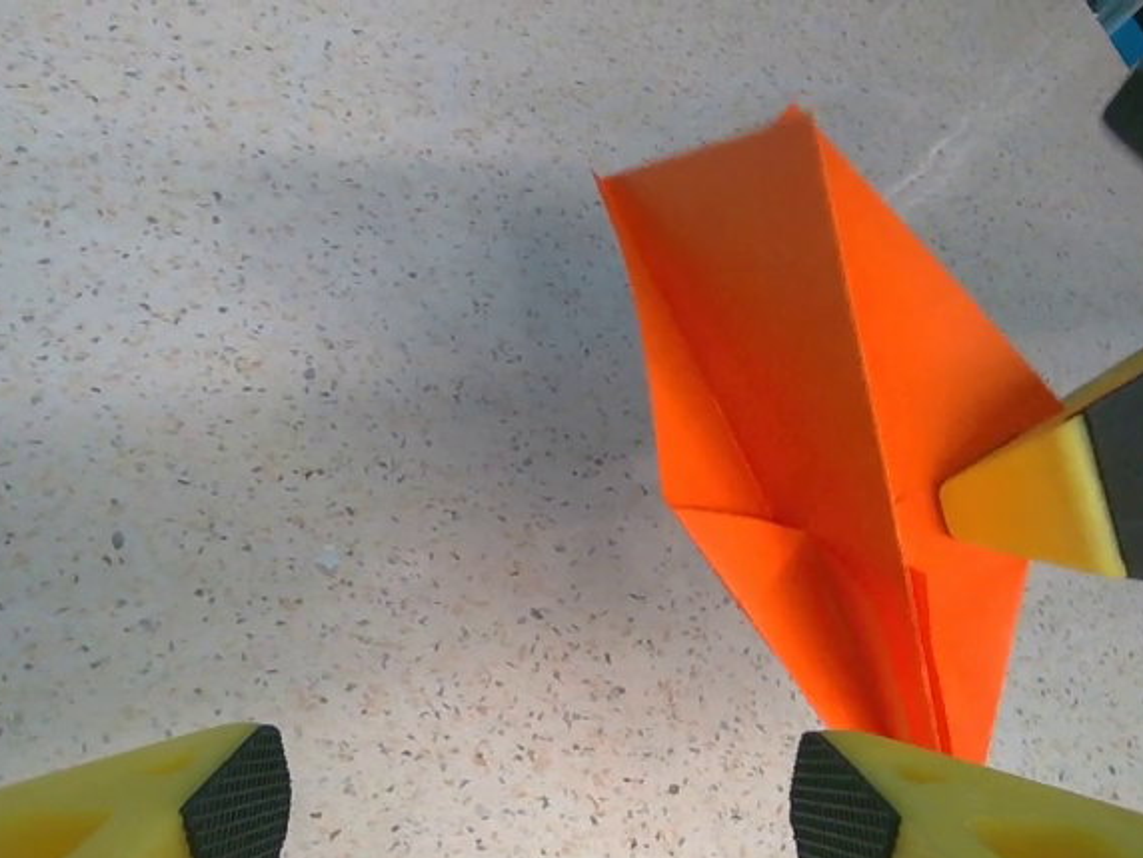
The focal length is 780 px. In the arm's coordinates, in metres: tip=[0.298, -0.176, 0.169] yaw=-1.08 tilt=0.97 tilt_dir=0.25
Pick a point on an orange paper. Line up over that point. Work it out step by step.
Orange paper: pixel (830, 375)
Spot straight below the gripper: (363, 816)
Offset right in the picture ~ 0.068 m
Offset up in the picture ~ 0.080 m
Picture right, in the arm's axes = (cos(yaw), sin(yaw)) = (cos(-1.08), sin(-1.08)) = (0.471, -0.882)
Picture up, in the arm's axes = (-sin(yaw), cos(yaw)) = (0.882, 0.471)
Move = offset right * picture right + offset up * picture up = 0.068 * (0.471, -0.882) + 0.080 * (0.882, 0.471) = (0.103, -0.022) m
Goal = tip + move = (0.298, -0.176) + (0.103, -0.022) = (0.401, -0.198) m
Distance to move = sqrt(0.103**2 + (-0.022)**2) = 0.105 m
Lined up before moving (within 0.02 m)? 0.105 >= 0.02, so no
